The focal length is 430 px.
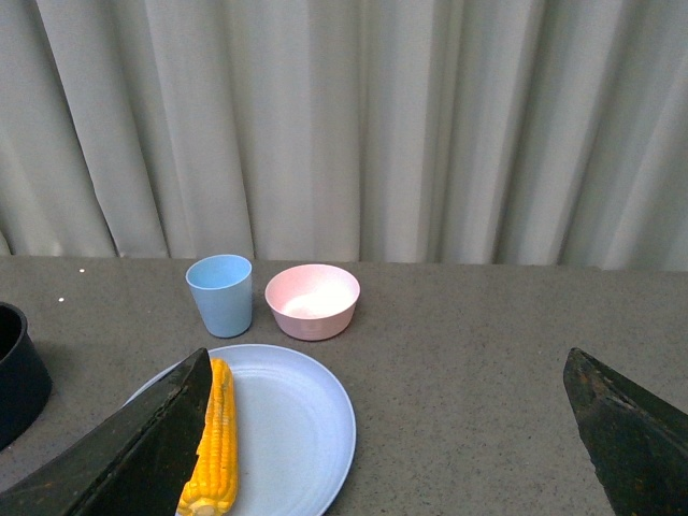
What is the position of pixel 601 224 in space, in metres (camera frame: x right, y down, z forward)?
(0.403, -0.061, 0.666)

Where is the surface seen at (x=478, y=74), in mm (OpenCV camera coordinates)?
(181, -254, 572)

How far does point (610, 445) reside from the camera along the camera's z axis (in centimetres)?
8.3

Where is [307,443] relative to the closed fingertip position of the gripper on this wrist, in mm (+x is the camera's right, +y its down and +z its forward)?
(-42, 144, 295)

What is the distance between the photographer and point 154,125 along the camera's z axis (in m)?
0.60

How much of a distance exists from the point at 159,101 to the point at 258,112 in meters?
0.14

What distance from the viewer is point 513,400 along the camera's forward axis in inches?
17.37

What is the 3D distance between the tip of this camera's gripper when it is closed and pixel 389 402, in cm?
36.4

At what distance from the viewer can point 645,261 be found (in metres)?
0.67

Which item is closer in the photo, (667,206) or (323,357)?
(323,357)

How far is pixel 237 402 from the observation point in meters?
0.44

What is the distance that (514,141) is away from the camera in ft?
1.98

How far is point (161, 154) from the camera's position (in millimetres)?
625

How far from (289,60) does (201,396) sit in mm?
530

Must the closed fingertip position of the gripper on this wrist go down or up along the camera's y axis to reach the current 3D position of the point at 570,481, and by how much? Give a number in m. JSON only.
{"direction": "down", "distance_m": 0.165}

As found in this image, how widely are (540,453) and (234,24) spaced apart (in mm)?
590

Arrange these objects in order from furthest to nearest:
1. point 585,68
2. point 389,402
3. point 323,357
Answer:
1. point 585,68
2. point 323,357
3. point 389,402

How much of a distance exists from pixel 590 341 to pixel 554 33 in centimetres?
39.5

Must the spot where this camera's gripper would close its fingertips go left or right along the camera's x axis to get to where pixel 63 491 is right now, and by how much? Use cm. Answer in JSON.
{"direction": "left", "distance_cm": 4.7}

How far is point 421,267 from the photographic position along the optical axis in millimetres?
679

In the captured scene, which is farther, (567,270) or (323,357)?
(567,270)

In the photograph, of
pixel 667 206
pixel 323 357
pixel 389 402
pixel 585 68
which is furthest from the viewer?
pixel 667 206

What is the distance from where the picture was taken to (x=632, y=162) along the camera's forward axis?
598 millimetres

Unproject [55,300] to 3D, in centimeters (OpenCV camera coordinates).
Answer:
(-41.4, 5.3, 60.7)

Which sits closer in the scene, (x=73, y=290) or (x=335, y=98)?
(x=335, y=98)

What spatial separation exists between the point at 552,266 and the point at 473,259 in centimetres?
12.2

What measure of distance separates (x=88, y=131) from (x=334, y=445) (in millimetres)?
515
